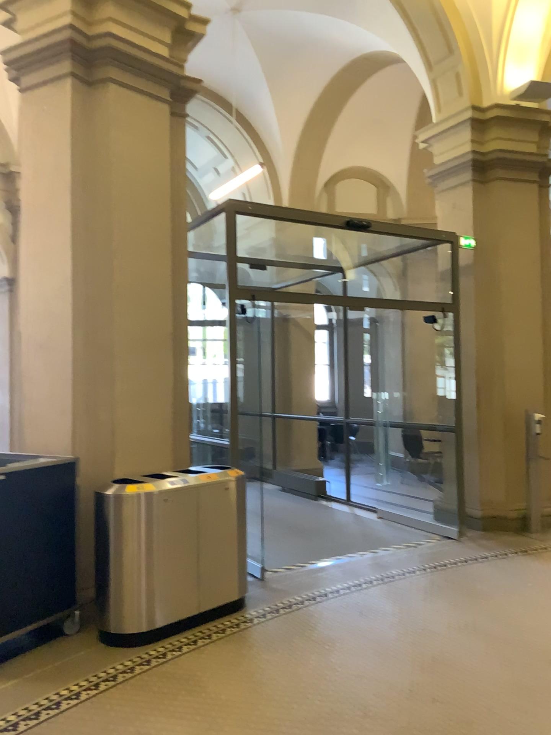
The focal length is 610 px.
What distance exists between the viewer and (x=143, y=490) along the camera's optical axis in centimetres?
399

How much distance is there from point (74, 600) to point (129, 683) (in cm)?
100

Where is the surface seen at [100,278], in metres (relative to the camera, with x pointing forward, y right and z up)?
(4.50, -1.28, 0.60)

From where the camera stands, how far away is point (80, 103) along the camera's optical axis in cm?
459

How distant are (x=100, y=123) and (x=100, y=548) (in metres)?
3.16

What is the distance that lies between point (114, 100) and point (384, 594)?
4.35 m

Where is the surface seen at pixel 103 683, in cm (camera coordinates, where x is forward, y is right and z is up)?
(342, -96, -181)

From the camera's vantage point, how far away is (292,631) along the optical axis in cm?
404

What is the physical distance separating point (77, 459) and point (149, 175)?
226 centimetres

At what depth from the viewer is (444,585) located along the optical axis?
4941 millimetres

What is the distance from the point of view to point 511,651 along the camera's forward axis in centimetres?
374

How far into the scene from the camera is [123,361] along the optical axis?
4.63 m

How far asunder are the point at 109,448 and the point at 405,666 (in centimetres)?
246

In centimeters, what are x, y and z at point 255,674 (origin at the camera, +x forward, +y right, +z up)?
(345, -11, -178)

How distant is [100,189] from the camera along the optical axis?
14.9 feet

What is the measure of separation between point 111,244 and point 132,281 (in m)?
0.31

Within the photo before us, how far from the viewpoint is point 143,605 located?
156 inches

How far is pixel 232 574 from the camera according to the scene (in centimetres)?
456
